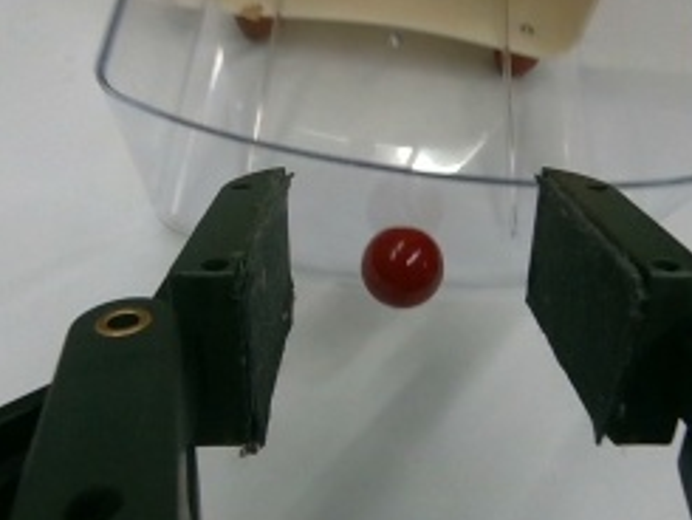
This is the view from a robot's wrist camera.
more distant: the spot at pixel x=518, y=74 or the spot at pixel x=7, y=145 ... The spot at pixel x=518, y=74
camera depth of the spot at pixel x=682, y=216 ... 19.2 centimeters
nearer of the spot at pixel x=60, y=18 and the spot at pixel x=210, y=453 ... The spot at pixel x=210, y=453
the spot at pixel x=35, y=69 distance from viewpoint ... 19.6 centimeters
